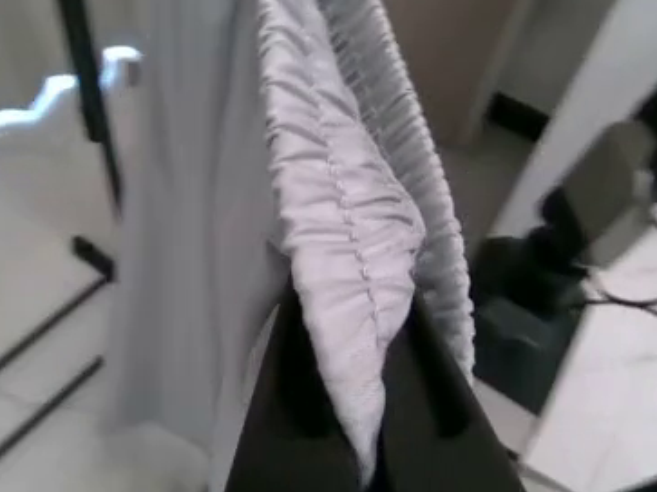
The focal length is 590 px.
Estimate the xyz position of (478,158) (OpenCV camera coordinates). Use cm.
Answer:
(41.5, -24.2, 166.8)

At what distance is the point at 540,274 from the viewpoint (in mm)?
710

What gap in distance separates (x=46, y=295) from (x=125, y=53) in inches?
32.72

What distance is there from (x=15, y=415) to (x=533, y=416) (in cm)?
91.5

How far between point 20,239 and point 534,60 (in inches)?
54.71

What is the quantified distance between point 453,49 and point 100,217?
3.184 feet

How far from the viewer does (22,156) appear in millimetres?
1462

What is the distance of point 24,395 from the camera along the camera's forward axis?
3.542 ft

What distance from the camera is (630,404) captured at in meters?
1.264

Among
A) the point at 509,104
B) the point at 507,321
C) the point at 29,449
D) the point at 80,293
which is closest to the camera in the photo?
the point at 507,321

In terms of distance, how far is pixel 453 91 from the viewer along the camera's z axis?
1585 mm

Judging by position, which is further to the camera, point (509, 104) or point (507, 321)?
point (509, 104)

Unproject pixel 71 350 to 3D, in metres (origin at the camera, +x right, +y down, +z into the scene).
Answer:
(-0.519, 0.211, 1.150)

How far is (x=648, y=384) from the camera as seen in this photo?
1305mm

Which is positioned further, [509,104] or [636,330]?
[509,104]

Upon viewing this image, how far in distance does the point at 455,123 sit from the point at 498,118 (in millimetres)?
225

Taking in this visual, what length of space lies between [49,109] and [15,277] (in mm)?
563

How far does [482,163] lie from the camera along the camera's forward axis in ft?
5.446

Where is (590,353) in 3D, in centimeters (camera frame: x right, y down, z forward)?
(58.4, 24.1, 133.4)

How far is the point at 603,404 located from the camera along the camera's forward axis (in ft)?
4.115

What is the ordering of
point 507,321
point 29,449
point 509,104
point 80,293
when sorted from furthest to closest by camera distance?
1. point 509,104
2. point 80,293
3. point 29,449
4. point 507,321

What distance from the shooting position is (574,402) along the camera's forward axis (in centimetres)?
124.9
